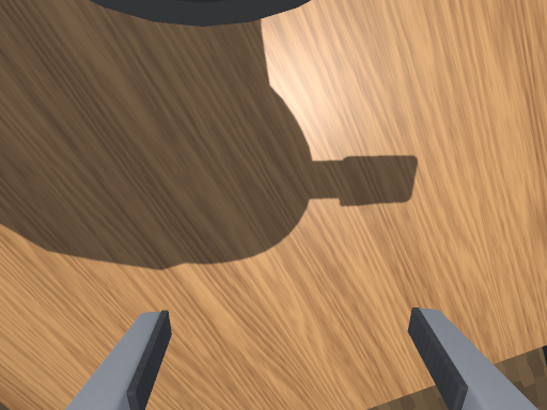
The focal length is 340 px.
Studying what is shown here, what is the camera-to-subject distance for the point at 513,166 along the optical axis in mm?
177

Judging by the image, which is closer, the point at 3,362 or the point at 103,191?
the point at 103,191

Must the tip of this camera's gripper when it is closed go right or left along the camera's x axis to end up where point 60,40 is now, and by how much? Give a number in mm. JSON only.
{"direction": "left", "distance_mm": 97}

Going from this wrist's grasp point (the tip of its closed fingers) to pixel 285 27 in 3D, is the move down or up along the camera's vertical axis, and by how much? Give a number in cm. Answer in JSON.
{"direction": "up", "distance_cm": 11.1}

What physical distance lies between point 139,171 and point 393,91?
5.12 inches

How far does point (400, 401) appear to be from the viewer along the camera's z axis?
154.5 centimetres

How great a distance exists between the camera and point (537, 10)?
147 millimetres

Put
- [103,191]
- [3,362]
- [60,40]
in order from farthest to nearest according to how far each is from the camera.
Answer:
1. [3,362]
2. [103,191]
3. [60,40]

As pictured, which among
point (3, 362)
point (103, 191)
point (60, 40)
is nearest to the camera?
point (60, 40)

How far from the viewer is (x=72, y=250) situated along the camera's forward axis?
7.35 inches

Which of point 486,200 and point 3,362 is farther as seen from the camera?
point 3,362

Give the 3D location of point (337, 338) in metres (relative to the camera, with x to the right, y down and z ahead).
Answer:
(0.042, 0.088, 0.222)

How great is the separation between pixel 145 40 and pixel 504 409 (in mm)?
171

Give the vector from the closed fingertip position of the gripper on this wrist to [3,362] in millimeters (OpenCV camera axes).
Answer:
(-180, 68, 118)

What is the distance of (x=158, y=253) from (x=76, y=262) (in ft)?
0.153

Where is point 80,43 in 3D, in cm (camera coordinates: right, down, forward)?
(-8.3, -7.0, 14.5)

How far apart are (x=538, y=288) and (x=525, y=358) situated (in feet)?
5.482

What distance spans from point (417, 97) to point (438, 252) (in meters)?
0.091

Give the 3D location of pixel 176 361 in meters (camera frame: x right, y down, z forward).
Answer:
(-0.064, 0.104, 0.224)

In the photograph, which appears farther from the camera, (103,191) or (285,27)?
(103,191)

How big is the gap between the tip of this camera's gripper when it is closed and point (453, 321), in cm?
17.0

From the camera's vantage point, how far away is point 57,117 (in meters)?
0.158

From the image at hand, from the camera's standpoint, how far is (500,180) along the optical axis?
7.09 inches

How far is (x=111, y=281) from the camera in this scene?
0.643 feet

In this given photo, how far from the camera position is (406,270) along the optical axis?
7.93 inches

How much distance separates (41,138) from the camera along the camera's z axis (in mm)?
161

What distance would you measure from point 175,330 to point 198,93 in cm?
14.6
